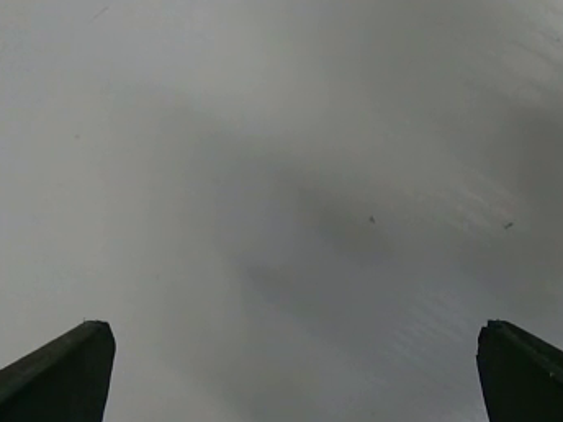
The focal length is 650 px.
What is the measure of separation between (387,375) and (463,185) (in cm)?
6.5

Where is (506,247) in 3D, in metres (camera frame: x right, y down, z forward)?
(0.065, 0.011, 0.183)

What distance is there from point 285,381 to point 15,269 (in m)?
0.126

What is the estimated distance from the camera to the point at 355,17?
0.638 feet

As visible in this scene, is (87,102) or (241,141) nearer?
(241,141)

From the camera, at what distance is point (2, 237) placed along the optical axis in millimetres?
268

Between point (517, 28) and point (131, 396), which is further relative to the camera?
point (131, 396)

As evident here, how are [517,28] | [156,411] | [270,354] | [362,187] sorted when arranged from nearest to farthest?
1. [517,28]
2. [362,187]
3. [270,354]
4. [156,411]

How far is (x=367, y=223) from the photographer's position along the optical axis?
200 millimetres

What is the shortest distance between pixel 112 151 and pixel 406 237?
113mm

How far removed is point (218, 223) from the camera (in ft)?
0.733

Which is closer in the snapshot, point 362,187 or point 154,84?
point 362,187

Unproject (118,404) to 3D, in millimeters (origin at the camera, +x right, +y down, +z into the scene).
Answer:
(-64, 77, 253)

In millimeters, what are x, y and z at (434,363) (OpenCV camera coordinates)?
(48, 48, 197)

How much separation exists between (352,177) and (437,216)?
0.095 ft

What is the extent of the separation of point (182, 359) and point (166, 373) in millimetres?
10

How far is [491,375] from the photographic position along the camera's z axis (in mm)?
138

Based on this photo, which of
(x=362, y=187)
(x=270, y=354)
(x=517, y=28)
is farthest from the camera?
(x=270, y=354)

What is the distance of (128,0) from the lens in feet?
0.748

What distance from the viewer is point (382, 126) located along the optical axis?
0.195m

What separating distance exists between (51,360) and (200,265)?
4.41 inches

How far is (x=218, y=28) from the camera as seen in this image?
21.4 centimetres

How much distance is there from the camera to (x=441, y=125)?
0.187 metres
